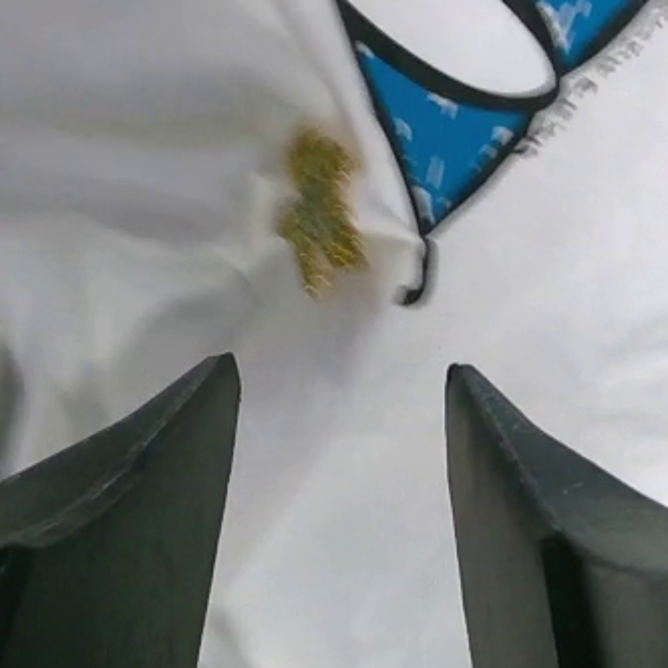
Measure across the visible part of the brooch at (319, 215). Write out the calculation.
Physical size: about 4.3 cm
Opposite edges: (312, 127), (325, 289)
Size in pixels = sqrt((325 - 312)^2 + (289 - 127)^2) = 163 px
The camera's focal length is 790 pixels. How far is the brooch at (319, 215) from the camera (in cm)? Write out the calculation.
Distance from the camera = focal length * physical size / size in pixels = 790 * 4.3 / 163 = 20.8 cm
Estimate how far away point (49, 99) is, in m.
0.184
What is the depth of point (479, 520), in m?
0.101
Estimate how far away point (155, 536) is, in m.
0.096
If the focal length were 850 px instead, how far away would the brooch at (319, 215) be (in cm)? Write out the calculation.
Distance from the camera = focal length * physical size / size in pixels = 850 * 4.3 / 163 = 22.4 cm
